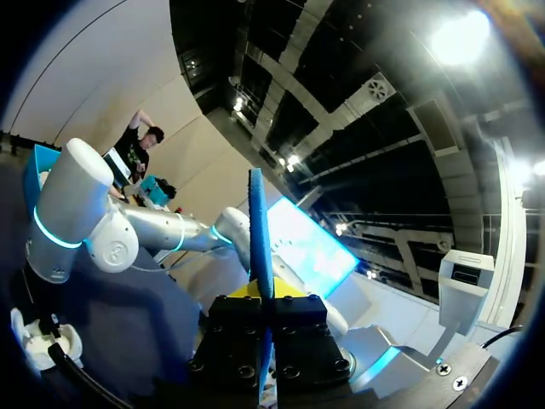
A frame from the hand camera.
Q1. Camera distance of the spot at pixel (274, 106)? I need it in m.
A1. 4.86

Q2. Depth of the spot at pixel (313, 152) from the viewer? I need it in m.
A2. 5.25

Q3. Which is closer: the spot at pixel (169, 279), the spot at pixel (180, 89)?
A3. spot at pixel (169, 279)

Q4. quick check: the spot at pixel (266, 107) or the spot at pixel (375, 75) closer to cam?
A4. spot at pixel (375, 75)

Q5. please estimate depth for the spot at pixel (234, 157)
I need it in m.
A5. 2.37

